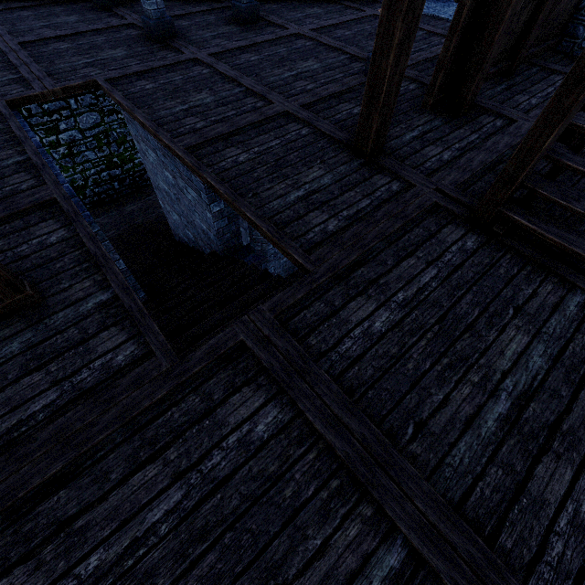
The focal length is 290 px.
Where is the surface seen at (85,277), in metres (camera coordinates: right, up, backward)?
(-2.09, 0.15, -2.95)

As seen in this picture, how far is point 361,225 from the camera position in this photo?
3.44 metres

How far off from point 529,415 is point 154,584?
112 inches

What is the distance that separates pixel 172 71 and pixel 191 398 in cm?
658

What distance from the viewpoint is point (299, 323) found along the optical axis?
107 inches

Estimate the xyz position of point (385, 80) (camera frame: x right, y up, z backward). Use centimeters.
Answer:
(108, 246, -340)

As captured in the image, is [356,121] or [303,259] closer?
[303,259]

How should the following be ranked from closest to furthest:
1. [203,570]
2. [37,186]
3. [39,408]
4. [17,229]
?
[203,570]
[39,408]
[17,229]
[37,186]

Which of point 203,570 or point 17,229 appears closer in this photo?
point 203,570

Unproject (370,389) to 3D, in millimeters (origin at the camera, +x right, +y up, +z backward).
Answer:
(638, -794, -2387)

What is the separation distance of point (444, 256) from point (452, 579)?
2.69 meters

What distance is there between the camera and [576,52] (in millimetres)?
6965

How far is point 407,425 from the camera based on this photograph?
224 cm

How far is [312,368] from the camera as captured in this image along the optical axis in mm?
2438

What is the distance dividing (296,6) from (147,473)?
1207 cm

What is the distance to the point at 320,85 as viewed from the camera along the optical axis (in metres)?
5.71

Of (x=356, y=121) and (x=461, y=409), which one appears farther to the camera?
(x=356, y=121)

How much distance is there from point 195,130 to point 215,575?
525cm

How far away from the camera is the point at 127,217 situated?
44.4ft

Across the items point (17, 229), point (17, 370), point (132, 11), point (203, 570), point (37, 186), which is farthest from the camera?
point (132, 11)

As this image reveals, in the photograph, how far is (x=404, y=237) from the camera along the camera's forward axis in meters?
3.39

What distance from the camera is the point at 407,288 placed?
2.98m

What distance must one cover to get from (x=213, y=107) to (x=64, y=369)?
470 centimetres
